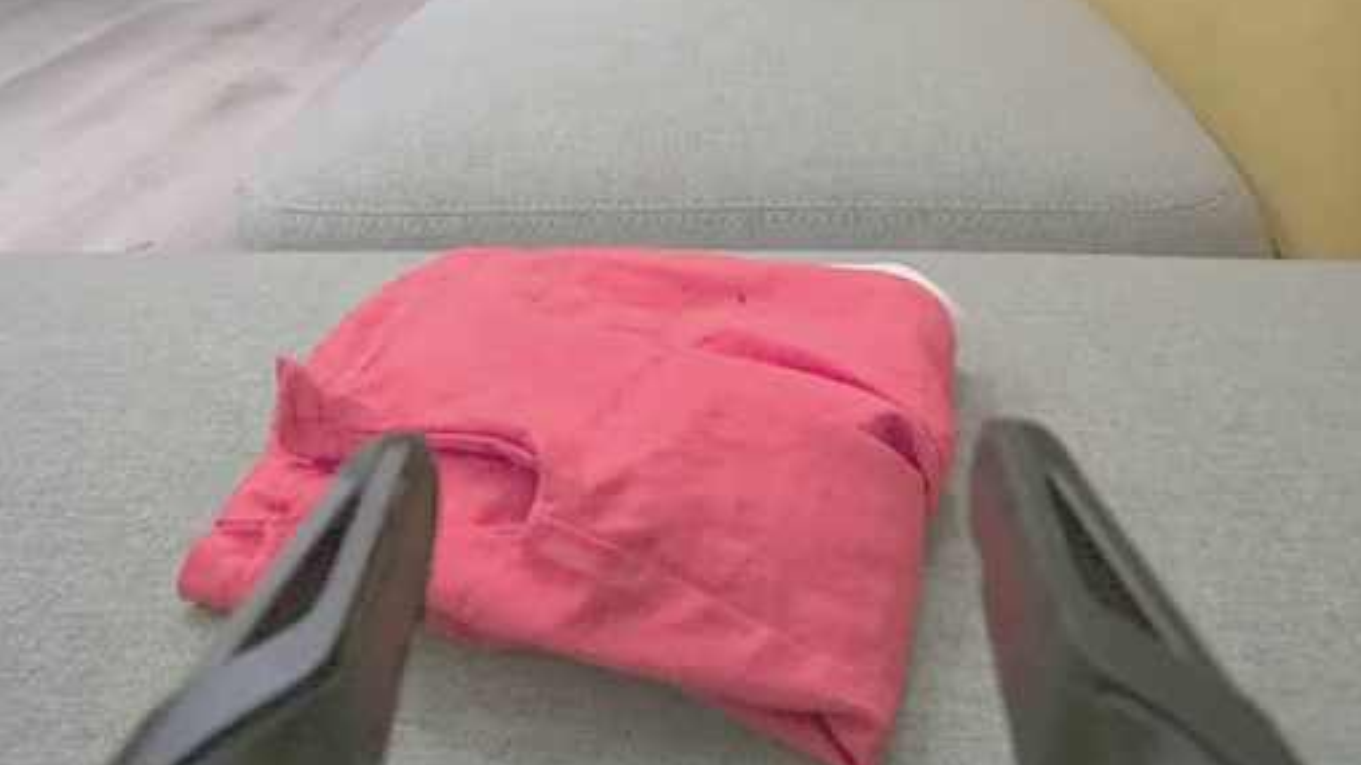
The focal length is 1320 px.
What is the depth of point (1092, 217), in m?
0.653
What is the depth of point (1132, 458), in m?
0.339
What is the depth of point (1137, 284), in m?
0.454
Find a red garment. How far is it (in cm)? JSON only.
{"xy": [675, 410], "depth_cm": 27.7}
